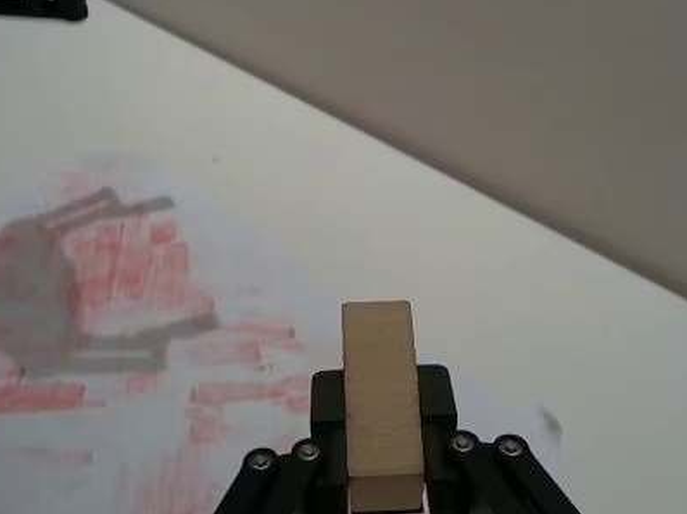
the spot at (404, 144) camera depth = 43 cm.
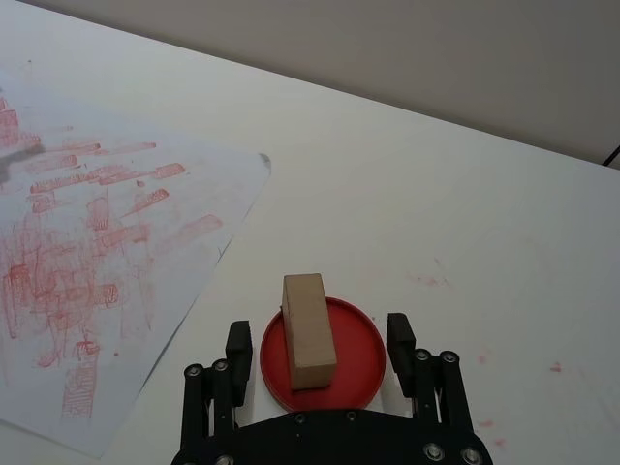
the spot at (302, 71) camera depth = 37 cm.
